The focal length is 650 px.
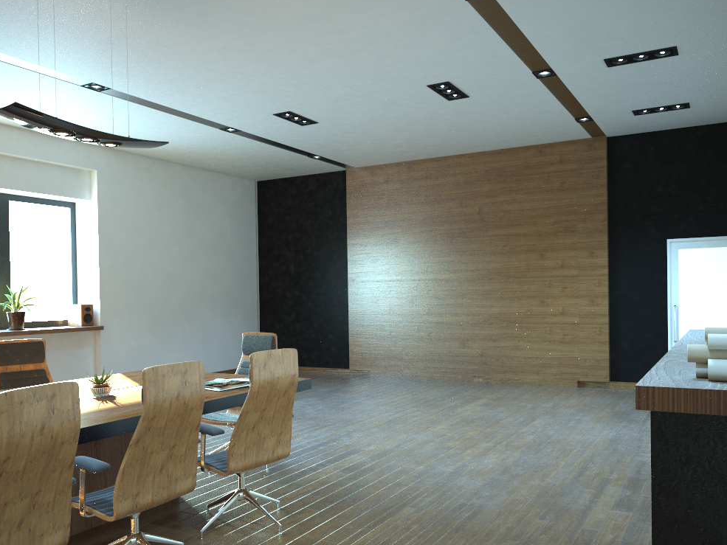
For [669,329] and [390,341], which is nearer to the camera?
[669,329]

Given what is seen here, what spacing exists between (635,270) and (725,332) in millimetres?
8556

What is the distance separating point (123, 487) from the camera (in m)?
3.09

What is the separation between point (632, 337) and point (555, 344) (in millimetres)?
1092

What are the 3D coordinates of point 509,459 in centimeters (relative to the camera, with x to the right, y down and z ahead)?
(127, 162, 561)

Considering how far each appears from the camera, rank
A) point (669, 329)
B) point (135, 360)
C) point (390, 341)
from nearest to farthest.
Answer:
point (669, 329), point (135, 360), point (390, 341)

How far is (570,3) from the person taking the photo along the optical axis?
17.2 ft

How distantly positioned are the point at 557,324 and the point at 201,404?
24.8 ft

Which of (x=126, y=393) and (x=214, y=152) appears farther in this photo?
(x=214, y=152)

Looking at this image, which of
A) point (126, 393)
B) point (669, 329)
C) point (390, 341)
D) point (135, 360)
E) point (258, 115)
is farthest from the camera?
point (390, 341)

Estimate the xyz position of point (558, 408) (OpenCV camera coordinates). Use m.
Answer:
(2.40, 1.68, 7.99)

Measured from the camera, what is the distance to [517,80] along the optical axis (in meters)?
7.11

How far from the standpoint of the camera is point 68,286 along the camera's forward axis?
978 cm

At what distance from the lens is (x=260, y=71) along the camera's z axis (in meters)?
6.69

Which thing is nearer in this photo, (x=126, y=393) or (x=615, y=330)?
(x=126, y=393)

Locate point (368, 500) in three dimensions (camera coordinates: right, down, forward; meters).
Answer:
(0.04, 1.61, 4.53)

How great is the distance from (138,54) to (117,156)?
4.22 m

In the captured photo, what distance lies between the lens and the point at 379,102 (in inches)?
307

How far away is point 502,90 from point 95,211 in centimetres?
607

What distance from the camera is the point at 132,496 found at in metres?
3.15

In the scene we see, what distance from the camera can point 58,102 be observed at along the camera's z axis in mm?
7603

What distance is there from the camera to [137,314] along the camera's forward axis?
10.2 metres

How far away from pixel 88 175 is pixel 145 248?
1.40 m
